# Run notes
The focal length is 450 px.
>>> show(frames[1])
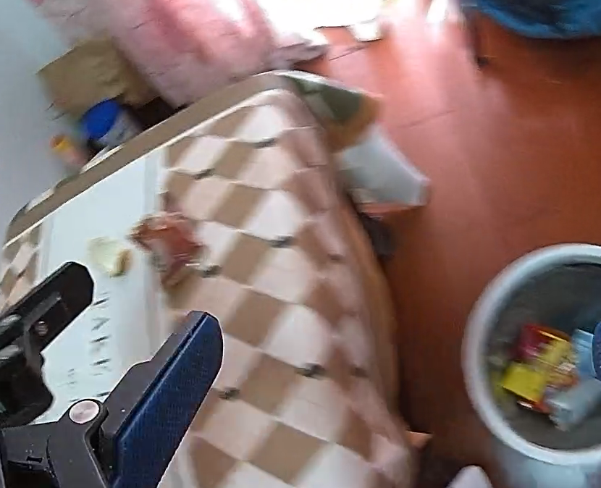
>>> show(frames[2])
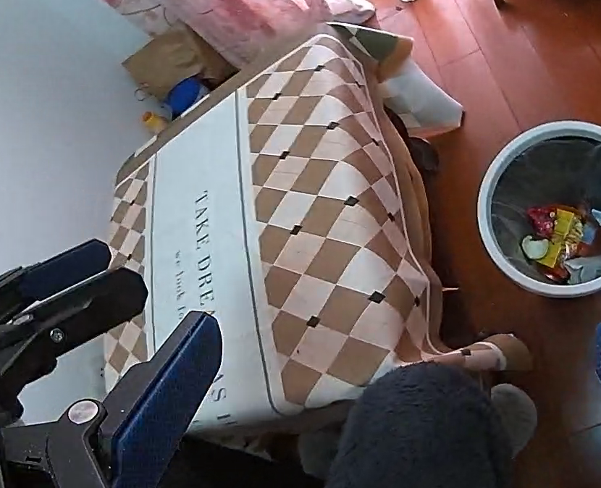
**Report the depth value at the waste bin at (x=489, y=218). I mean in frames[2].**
Approximately 56.7 cm.

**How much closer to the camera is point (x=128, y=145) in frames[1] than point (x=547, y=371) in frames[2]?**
10.5 cm.

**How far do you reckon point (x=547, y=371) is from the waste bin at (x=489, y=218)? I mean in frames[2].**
Approximately 33.6 cm.

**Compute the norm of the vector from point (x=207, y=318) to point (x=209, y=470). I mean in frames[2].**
Approximately 57.4 cm.

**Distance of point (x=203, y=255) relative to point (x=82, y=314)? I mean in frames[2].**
Approximately 51.7 cm.

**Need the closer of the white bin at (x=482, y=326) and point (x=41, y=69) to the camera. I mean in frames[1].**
The white bin at (x=482, y=326).

